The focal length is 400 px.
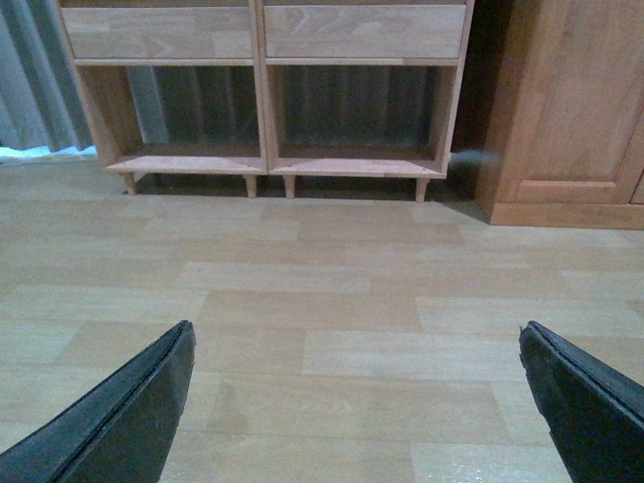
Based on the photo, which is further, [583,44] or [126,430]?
[583,44]

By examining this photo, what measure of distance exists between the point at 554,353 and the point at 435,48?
1219 millimetres

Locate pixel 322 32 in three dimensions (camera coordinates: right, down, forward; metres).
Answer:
(0.001, -0.604, 1.125)

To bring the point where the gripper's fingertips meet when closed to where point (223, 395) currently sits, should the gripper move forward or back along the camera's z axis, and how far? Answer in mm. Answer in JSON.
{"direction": "forward", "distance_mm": 604}

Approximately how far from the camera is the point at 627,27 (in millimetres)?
963

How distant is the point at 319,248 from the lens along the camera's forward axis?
3.628ft

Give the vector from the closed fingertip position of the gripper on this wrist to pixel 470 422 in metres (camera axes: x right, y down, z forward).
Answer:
(0.237, 0.268, 0.555)

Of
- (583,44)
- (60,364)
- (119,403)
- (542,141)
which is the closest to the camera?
(119,403)

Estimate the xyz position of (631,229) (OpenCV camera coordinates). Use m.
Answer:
(0.947, -0.050, 1.213)

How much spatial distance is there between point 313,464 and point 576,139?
108.4 cm

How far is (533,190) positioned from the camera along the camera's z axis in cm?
118.4

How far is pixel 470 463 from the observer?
1.954 ft

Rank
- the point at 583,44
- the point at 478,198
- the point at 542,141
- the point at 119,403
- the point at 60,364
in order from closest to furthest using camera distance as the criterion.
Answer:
the point at 119,403, the point at 60,364, the point at 583,44, the point at 542,141, the point at 478,198

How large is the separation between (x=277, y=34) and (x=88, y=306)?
2.872 feet

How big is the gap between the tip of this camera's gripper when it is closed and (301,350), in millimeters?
719

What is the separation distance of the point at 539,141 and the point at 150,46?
3.782 ft

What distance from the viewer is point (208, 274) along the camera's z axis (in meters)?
1.001

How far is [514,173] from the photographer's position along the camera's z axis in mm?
1170

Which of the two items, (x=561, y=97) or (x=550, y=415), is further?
(x=561, y=97)

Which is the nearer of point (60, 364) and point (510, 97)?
point (60, 364)

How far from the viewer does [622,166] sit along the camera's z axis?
1.134 metres

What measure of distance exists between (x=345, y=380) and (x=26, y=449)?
0.708 m

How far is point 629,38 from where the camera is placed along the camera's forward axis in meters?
0.974

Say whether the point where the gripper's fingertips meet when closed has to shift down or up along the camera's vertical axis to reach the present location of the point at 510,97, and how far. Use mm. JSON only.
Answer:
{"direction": "up", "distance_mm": 437}

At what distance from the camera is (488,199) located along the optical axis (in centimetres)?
126.6

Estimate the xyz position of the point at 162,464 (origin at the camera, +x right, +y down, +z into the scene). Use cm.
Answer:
(-3.5, 4.7, 8.6)

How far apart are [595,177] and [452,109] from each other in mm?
462
